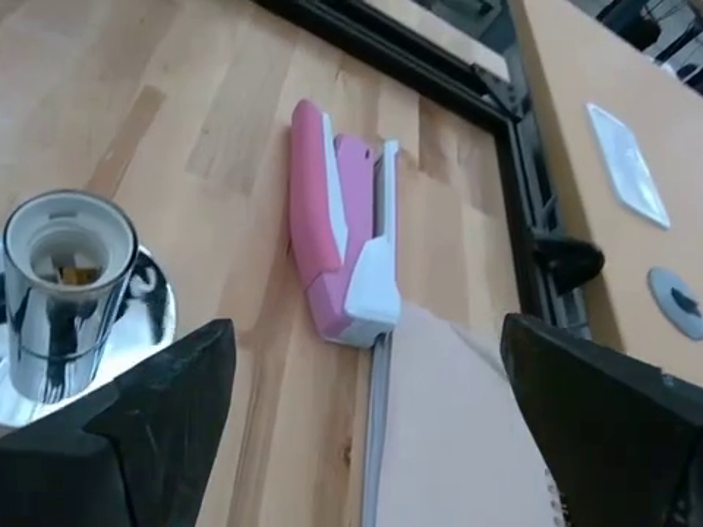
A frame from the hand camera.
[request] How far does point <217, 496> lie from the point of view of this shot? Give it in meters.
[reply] Approx. 0.203 meters.
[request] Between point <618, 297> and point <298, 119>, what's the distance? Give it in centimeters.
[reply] Approx. 30.6 centimeters.
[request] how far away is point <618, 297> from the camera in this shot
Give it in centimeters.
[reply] Approx. 41.6 centimeters.
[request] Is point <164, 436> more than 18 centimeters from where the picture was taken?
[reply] Nope.
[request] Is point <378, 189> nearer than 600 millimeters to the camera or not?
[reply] Yep.
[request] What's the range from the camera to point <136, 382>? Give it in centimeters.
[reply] Approx. 7.1 centimeters.
